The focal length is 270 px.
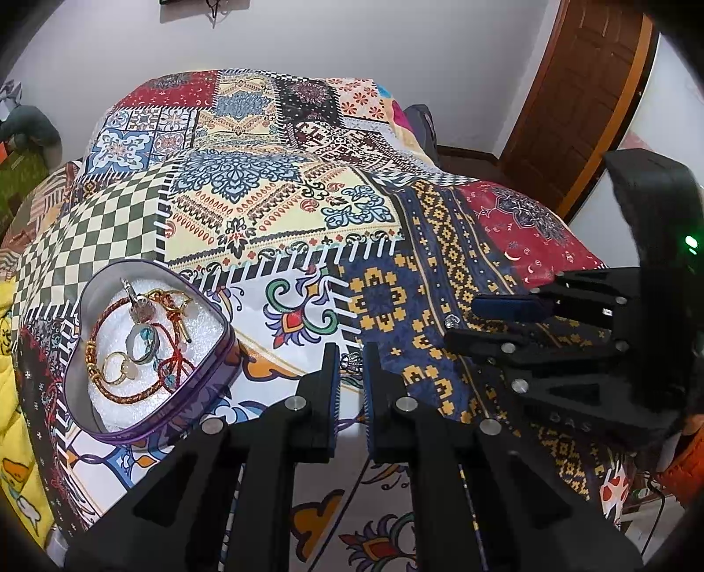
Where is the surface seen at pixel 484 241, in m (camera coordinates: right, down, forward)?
(0.120, -0.038, 0.226)

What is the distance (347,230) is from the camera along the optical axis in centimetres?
17.9

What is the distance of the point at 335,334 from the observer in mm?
163

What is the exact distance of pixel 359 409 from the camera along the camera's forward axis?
5.08 inches

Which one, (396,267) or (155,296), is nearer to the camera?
(155,296)

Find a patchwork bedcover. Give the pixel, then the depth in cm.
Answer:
(282,211), 17.8 cm

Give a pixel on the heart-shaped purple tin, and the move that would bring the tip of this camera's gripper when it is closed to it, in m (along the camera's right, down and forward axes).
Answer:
[145, 361], offset (-0.099, 0.003, -0.033)

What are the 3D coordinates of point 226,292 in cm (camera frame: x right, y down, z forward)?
(-7.9, 0.6, 15.6)

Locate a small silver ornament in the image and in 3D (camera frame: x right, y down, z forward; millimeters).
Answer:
[350, 363], at (-2, 46, 152)

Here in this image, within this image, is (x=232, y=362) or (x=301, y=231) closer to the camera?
(x=232, y=362)

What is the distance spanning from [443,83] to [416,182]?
1600mm

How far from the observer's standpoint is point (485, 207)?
240 mm

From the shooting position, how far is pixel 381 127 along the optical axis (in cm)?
56.3

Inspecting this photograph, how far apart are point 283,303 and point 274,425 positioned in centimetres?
10.0

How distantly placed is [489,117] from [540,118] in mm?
404

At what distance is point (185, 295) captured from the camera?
0.404 ft

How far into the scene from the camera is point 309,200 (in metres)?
0.194

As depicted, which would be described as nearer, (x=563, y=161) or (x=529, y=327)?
(x=529, y=327)

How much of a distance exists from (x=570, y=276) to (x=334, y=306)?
162mm

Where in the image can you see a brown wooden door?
[585, 101]

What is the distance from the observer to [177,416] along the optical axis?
91 millimetres
